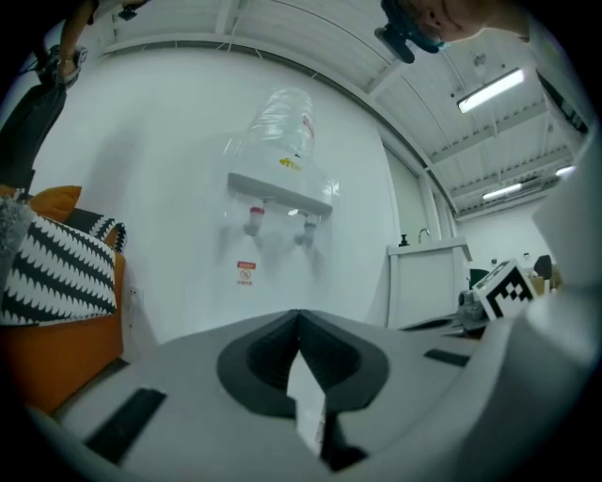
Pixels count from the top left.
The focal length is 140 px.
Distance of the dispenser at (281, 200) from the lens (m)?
Roughly 0.301 metres.
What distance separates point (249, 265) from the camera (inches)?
Estimated at 10.2 inches.
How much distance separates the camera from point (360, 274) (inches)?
About 29.2 inches.
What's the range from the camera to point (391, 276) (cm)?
Close to 85.2 centimetres.
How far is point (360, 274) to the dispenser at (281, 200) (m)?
I'd say 0.643 metres.
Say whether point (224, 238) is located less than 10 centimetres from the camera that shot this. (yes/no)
No
